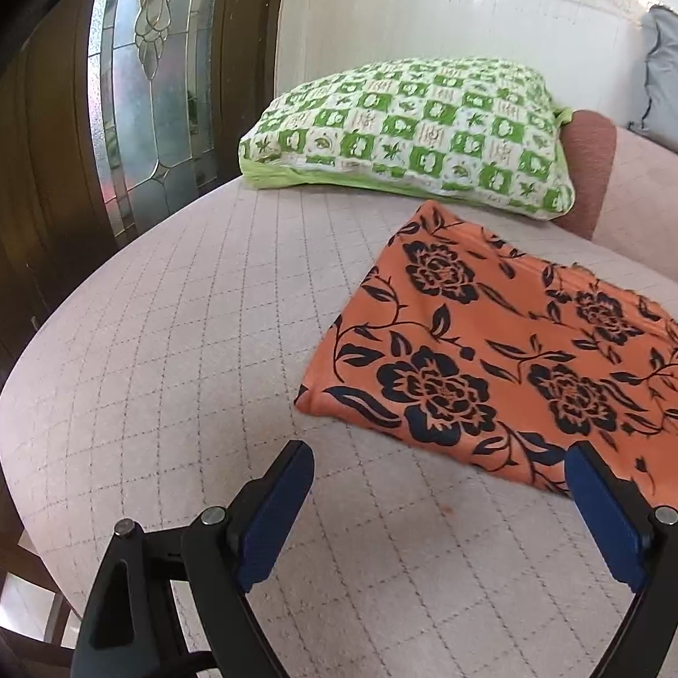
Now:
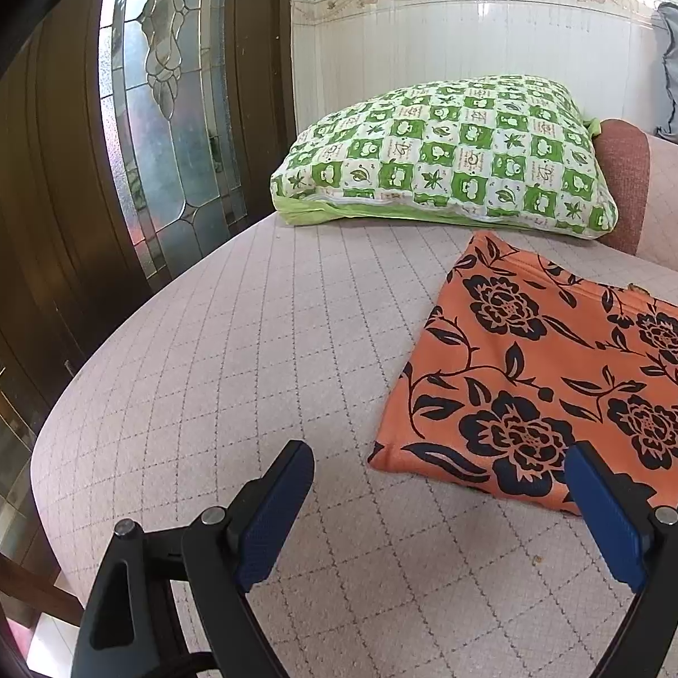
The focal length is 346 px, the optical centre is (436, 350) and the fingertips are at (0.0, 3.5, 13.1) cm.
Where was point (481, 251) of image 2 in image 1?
[426, 219]
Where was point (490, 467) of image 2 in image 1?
[402, 413]
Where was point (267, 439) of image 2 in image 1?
[209, 383]
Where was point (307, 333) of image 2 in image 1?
[255, 288]
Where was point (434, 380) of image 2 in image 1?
[360, 332]
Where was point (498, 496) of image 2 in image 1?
[411, 444]
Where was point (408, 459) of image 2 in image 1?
[328, 401]
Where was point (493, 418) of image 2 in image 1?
[410, 368]
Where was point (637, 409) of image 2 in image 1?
[561, 377]
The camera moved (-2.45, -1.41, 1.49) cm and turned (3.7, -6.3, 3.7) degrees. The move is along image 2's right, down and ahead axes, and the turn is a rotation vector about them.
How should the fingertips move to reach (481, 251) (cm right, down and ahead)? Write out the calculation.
Same point in image 1: (426, 219)
Lens distortion: too large to triangulate
Estimated depth ≈ 32.0 cm
Right of the camera ≈ 4.3 cm
Down from the camera ≈ -9.5 cm
Offset = (right, down, depth) − fingertips = (4.3, -9.5, 32.0) − (0.0, 3.5, 13.1) = (4.3, -13.0, 18.9) cm
Between the fingers? no
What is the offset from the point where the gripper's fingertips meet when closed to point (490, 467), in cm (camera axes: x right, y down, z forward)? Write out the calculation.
Same point in image 1: (402, 413)
Lens distortion: too large to triangulate
Estimated depth ≈ 17.6 cm
Right of the camera ≈ 2.9 cm
Down from the camera ≈ 6.3 cm
Offset = (right, down, depth) − fingertips = (2.9, 6.3, 17.6) − (0.0, 3.5, 13.1) = (2.9, 2.8, 4.5) cm
Between the fingers? no
